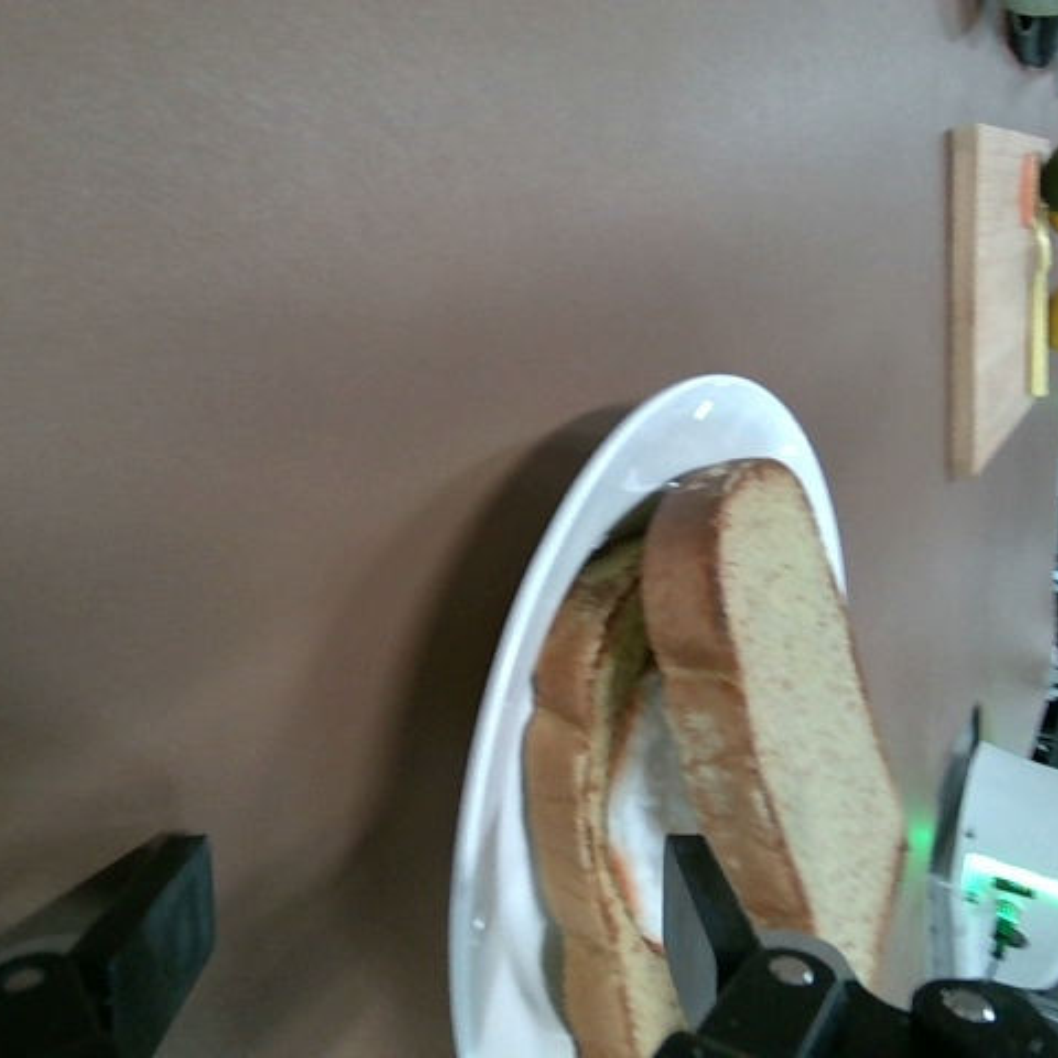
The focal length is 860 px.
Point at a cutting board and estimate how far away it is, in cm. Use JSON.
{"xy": [992, 243], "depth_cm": 61.3}
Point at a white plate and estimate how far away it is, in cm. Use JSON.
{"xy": [708, 419], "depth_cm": 22.7}
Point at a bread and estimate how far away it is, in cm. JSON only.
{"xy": [785, 770], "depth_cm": 19.6}
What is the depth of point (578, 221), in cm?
22.8
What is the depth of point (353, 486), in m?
0.17
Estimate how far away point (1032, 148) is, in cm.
71.1
